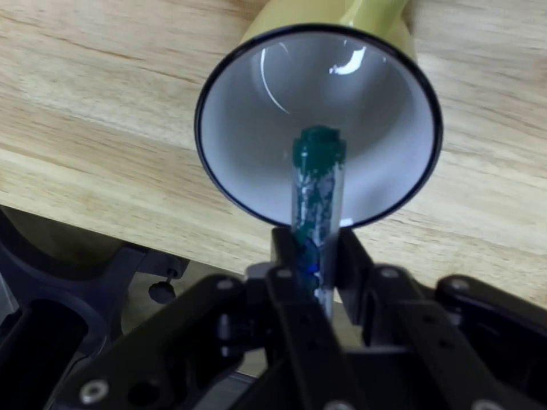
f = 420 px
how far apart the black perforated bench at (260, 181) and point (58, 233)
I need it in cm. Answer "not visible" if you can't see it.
not visible
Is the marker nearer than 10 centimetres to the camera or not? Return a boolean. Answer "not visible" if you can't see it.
False
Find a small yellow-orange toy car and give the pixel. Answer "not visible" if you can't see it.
not visible
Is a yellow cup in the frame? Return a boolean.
True
